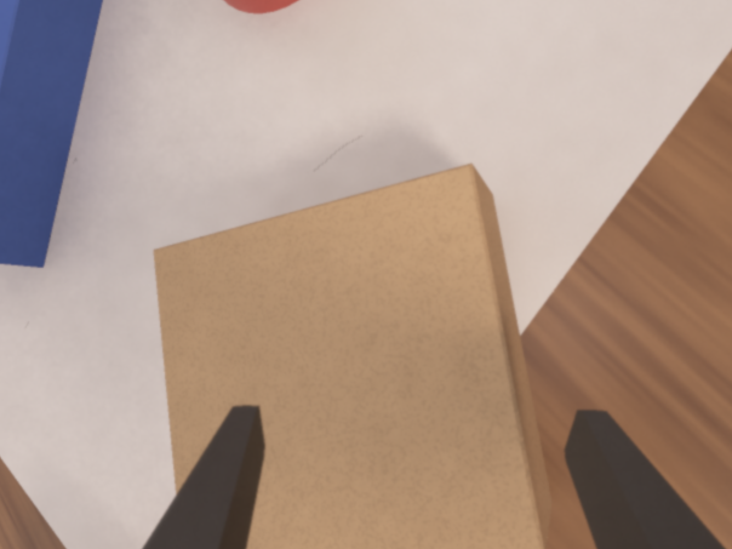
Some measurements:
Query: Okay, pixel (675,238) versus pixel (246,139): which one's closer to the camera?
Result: pixel (675,238)
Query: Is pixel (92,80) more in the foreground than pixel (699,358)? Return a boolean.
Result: false
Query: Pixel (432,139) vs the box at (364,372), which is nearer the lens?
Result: the box at (364,372)
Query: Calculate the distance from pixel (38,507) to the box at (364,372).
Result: 19 cm
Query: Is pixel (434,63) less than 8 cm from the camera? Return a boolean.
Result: false
